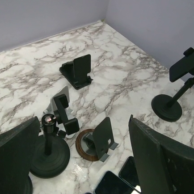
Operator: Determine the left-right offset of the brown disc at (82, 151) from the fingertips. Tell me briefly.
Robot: Best guess: 1.8 centimeters to the left.
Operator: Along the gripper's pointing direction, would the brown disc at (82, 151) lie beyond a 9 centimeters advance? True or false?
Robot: true
